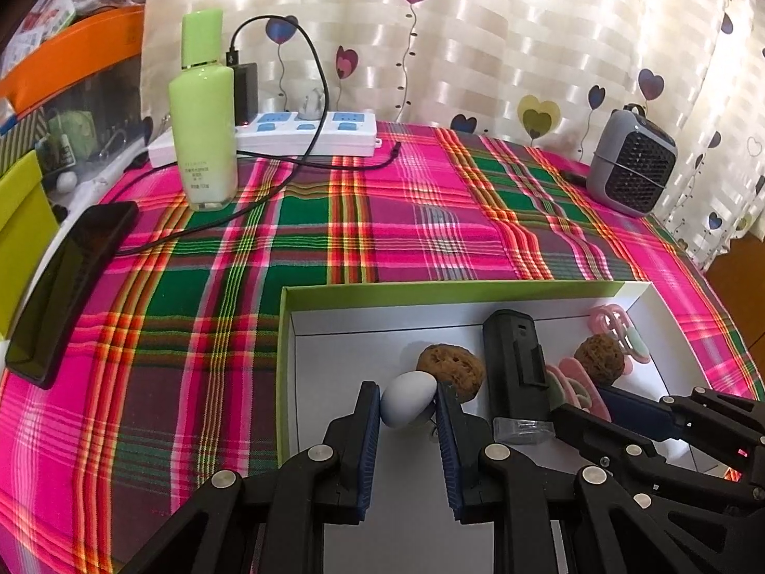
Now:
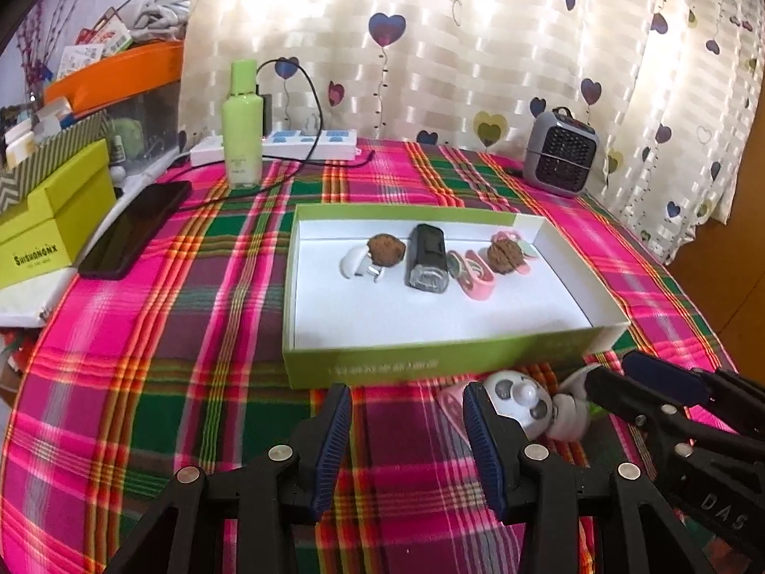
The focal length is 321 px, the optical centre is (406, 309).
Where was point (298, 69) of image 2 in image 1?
[297, 30]
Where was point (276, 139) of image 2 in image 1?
[262, 125]
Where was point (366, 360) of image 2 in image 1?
out of view
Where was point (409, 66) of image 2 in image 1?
[446, 30]
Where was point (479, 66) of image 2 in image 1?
[531, 40]
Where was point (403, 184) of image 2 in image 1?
[449, 203]
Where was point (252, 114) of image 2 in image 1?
[216, 95]
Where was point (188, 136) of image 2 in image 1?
[155, 122]
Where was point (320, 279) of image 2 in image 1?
hidden
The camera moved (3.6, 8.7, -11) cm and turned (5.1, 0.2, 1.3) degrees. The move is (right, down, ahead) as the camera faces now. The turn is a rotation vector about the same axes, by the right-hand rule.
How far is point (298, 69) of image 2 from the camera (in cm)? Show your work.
Match in image 1: (297, 30)
Lens distortion: too large to triangulate
Depth by eye ~ 43.2 cm
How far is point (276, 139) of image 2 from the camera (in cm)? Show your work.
Match in image 1: (262, 125)
Lens distortion: too large to triangulate
Depth by eye ~ 38.8 cm
